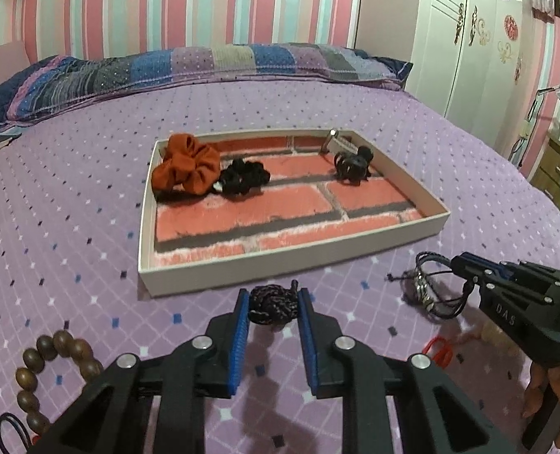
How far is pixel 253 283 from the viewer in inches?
8.09

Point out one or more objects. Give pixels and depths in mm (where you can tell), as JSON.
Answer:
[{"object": "wardrobe", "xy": [473, 42]}, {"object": "wooden bead bracelet", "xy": [52, 374]}, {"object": "red string", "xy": [440, 350]}, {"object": "long patchwork pillow", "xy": [189, 71], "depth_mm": 776}, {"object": "white tray", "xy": [292, 266], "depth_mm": 210}, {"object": "orange scrunchie", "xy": [185, 169], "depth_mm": 241}]

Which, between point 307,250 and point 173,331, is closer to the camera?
point 173,331

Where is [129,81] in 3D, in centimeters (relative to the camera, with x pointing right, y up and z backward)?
(-56.2, 55.1, -71.1)

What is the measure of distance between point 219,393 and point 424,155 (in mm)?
550

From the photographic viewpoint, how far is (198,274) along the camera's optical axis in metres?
0.179

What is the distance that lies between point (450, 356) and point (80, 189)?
479 millimetres

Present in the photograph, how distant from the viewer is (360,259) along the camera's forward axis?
23.6 centimetres

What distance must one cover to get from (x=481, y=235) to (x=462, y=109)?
5.052 ft

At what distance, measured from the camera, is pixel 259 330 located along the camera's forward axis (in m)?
0.175

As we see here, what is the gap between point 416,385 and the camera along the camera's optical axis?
0.167 feet

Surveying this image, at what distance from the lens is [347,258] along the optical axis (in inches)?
9.15

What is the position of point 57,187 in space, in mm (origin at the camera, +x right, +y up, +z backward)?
(-357, 65, -286)

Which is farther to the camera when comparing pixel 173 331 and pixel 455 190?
pixel 455 190

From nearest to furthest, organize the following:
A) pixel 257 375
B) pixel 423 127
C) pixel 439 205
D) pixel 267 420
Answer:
pixel 267 420 < pixel 257 375 < pixel 439 205 < pixel 423 127

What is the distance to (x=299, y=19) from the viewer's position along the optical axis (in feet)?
3.986

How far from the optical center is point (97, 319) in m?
0.157

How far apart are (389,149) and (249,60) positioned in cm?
71.6
